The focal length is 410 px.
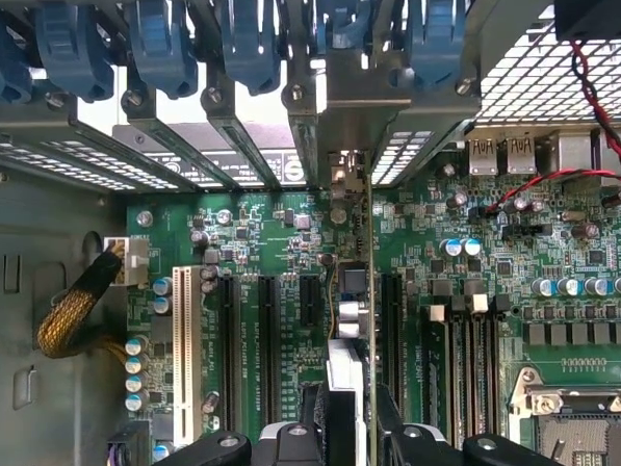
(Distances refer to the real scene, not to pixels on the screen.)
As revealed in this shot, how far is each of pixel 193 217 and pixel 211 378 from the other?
0.083 m

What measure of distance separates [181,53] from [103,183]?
115mm

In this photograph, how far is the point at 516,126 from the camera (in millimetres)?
176

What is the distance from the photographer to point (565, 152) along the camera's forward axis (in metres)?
0.179

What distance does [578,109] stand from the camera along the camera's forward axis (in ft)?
0.523

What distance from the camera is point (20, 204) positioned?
0.496 ft

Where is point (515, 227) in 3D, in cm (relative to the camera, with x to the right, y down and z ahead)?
(9.9, -0.3, 19.6)

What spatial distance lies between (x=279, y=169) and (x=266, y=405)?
0.398 ft

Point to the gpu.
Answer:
(351,312)

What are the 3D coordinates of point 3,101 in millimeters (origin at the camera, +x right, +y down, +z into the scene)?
(-75, -32, 100)

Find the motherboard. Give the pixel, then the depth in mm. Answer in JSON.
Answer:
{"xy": [261, 240], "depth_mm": 211}

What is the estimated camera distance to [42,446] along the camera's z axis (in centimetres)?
15.8

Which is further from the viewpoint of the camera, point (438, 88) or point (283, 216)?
point (283, 216)

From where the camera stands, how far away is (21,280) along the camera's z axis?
0.151m

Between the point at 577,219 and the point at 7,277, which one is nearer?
the point at 7,277

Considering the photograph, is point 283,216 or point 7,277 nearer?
point 7,277

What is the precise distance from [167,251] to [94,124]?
0.357 feet

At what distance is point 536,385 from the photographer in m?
0.200

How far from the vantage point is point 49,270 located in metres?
0.167
